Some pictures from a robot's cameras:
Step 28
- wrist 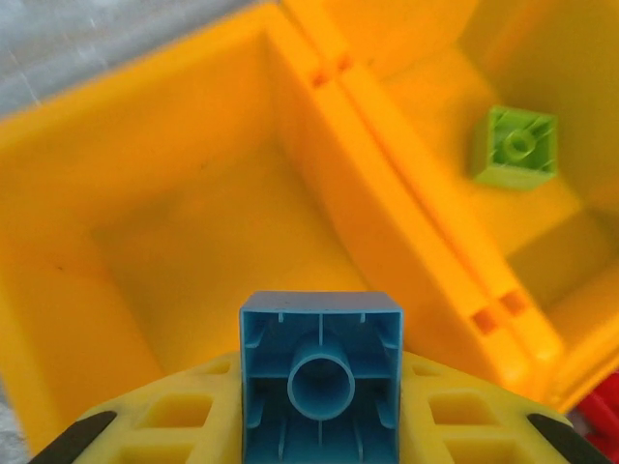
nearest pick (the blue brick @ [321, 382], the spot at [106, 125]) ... The blue brick @ [321, 382]
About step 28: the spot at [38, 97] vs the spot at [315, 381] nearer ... The spot at [315, 381]
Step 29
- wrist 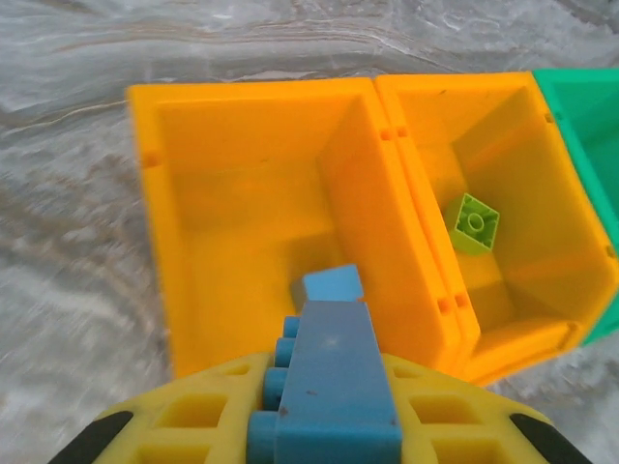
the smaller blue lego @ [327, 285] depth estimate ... 20.6 cm
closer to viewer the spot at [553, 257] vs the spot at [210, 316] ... The spot at [210, 316]
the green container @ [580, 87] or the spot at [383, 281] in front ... The spot at [383, 281]
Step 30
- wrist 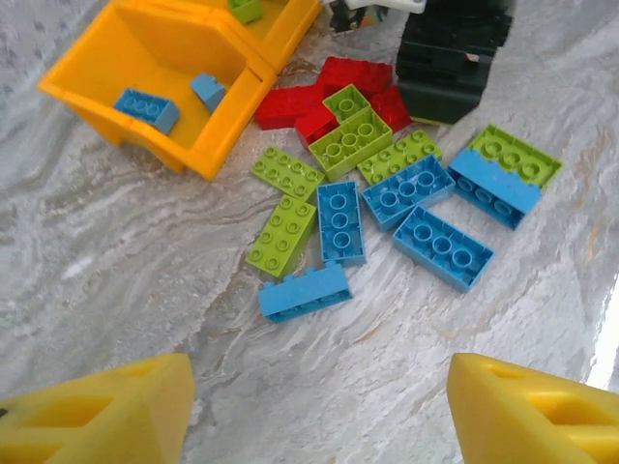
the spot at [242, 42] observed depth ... 33.1 cm
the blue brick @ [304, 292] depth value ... 26.5 cm
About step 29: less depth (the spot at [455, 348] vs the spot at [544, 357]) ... The spot at [455, 348]
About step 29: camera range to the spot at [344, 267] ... 21.2 cm
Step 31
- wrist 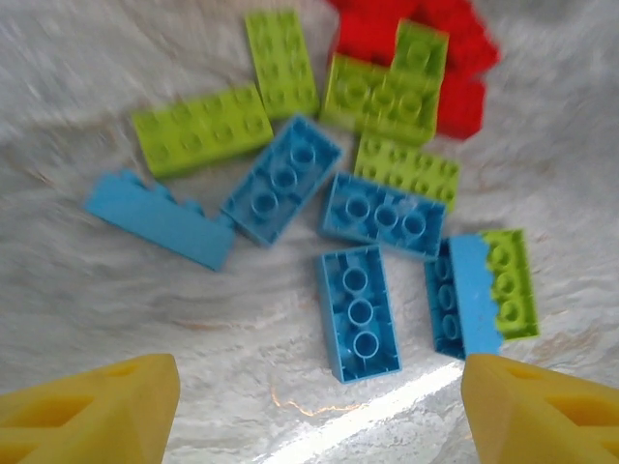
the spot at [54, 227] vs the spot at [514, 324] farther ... The spot at [514, 324]
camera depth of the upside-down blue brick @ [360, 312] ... 19.5 cm
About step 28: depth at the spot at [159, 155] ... 14.8 cm
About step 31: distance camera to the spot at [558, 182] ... 25.2 cm
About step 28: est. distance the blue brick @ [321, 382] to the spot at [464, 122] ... 17.3 cm
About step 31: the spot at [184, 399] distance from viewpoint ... 18.6 cm
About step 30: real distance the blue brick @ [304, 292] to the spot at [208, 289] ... 9.6 cm
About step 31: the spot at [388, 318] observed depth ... 19.1 cm
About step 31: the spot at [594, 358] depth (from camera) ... 23.8 cm
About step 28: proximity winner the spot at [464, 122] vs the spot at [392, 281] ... The spot at [392, 281]
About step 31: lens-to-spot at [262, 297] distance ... 20.1 cm
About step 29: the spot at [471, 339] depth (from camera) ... 17.4 cm
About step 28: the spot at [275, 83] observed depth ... 13.8 cm
